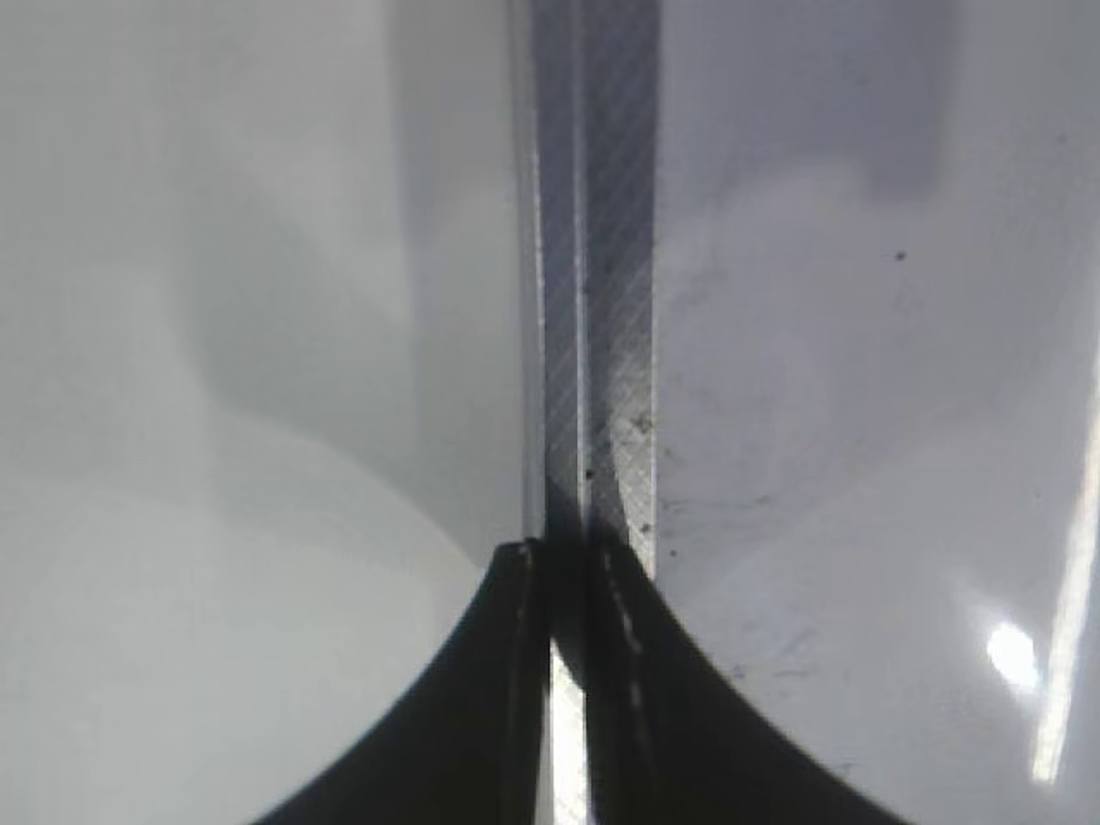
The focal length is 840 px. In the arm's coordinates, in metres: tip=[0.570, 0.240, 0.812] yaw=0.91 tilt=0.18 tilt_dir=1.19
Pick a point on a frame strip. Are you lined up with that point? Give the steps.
Frame strip: at (568, 554)
Going straight down, the gripper lands at: (552, 577)
Error right in the image ≈ 0.001 m
Error up in the image ≈ 0.008 m
Image right, in the arm's axes = (cos(yaw), sin(yaw)) = (cos(0.91), sin(0.91)) = (0.614, 0.790)
Image up, in the arm's axes = (-sin(yaw), cos(yaw)) = (-0.790, 0.614)
Move = error right * image right + error up * image up = 0.001 * (0.614, 0.790) + 0.008 * (-0.790, 0.614) = (-0.006, 0.006) m
New position = tip + move = (0.570, 0.240) + (-0.006, 0.006) = (0.564, 0.246) m
Length of the move = sqrt((-0.006)^2 + 0.006^2) = 0.008 m
Lined up (within 0.02 m)? 0.008 < 0.02, so yes
